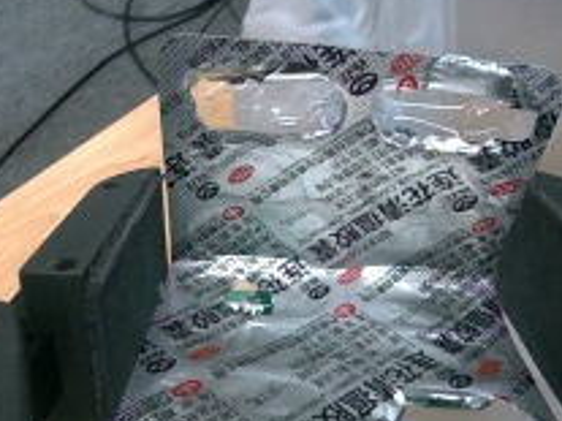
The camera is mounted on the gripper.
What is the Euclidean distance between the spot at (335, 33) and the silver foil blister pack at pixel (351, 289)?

3.7 inches or so.

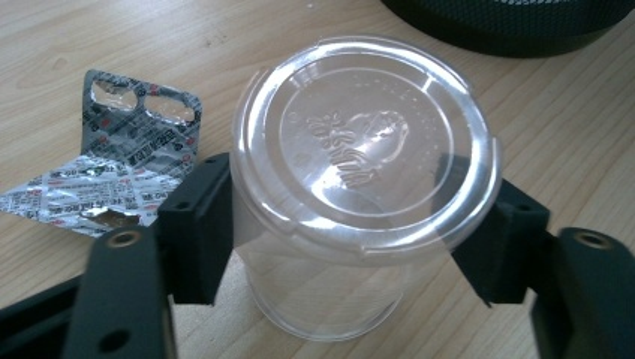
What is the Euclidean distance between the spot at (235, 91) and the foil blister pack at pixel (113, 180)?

3.0 inches or so.

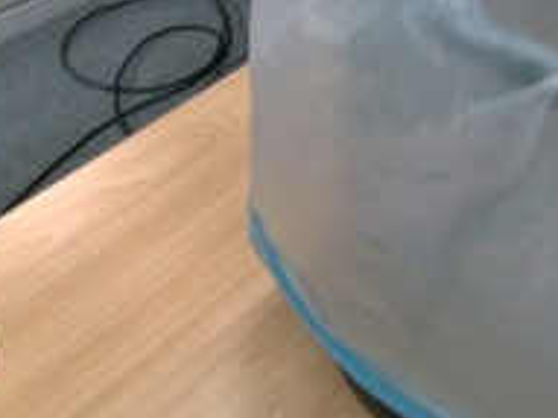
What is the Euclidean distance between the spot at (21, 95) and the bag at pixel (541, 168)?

60.5 inches or so.

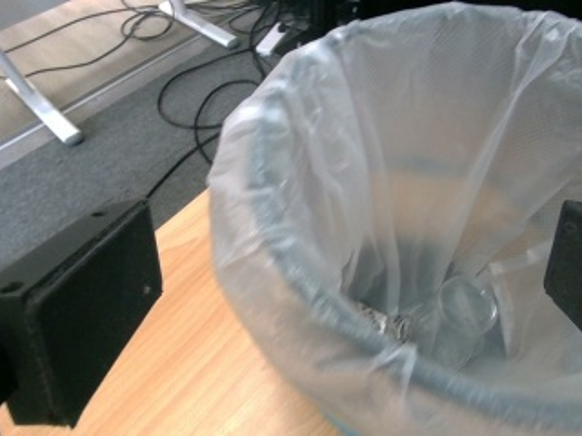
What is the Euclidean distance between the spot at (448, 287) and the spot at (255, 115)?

11.8 inches or so.

